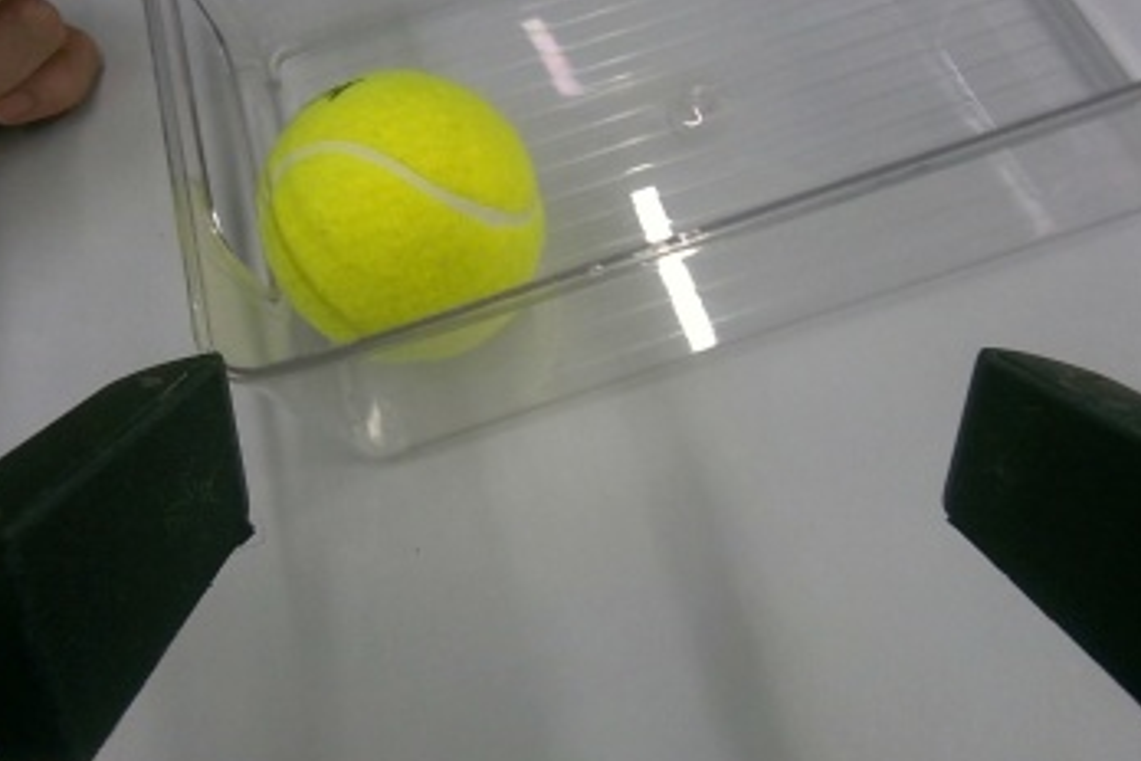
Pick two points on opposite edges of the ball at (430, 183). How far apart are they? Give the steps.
Physical size ≈ 5.9 cm
Edge pixels: (267, 238), (526, 152)
Size in pixels = √((526 − 267)² + (238 − 152)²) = 273 px
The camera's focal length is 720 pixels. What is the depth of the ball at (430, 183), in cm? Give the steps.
Distance = focal length × physical size / size in pixels = 720 × 5.9 / 273 = 15.6 cm
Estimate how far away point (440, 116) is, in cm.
15.0
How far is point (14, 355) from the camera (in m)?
0.22
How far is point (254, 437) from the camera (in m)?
0.20
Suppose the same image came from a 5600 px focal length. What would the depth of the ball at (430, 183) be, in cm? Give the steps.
Distance = focal length × physical size / size in pixels = 5600 × 5.9 / 273 = 121.0 cm
